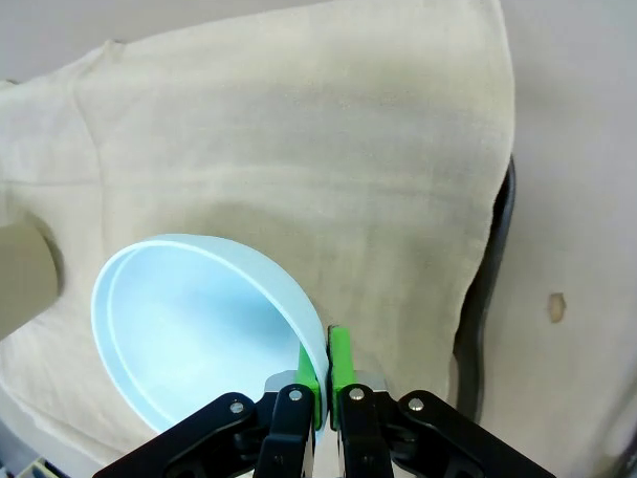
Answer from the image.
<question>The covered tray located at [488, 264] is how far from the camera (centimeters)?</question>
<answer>Around 13.8 centimeters.</answer>
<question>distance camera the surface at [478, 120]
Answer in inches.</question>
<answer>It's roughly 5.5 inches from the lens.</answer>
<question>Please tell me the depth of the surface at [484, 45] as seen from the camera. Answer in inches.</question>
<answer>Roughly 5.4 inches from the viewpoint.</answer>
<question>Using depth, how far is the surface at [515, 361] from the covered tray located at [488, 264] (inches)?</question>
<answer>Looks like 2.6 inches.</answer>
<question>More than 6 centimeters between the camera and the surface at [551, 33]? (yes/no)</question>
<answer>Yes</answer>
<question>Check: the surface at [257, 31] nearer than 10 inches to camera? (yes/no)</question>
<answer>Yes</answer>
